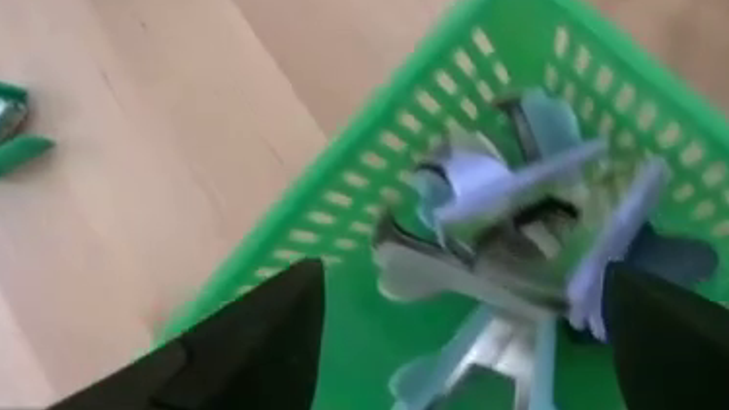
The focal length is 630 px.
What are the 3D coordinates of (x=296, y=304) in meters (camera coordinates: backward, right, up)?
(-0.089, -0.009, -0.014)

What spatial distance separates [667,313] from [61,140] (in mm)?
228

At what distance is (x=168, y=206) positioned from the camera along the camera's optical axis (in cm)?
23.0

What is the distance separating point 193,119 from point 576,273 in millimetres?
146

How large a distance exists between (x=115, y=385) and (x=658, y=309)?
0.07m

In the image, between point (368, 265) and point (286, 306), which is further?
point (368, 265)

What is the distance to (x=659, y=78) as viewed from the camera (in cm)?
13.7

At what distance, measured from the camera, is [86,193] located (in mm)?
241

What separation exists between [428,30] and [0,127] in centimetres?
16.5

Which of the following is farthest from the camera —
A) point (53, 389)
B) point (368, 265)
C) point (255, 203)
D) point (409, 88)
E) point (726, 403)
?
point (53, 389)

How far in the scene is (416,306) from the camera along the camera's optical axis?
0.20 meters

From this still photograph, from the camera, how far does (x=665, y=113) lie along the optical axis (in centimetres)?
14.1

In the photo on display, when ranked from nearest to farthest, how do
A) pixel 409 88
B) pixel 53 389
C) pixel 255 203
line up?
1. pixel 409 88
2. pixel 255 203
3. pixel 53 389

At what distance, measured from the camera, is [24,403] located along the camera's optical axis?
0.24 m

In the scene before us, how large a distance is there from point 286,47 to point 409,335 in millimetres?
105

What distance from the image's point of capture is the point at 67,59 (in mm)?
247

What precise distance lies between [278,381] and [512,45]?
110mm

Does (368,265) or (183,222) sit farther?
(183,222)

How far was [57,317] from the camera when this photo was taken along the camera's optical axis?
9.51 inches

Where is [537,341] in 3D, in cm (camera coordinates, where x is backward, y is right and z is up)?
(-15.0, 4.2, -3.3)

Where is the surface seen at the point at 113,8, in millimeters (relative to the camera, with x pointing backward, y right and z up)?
(-241, -93, 74)

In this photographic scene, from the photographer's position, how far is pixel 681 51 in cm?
18.0

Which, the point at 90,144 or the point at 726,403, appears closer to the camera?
the point at 726,403
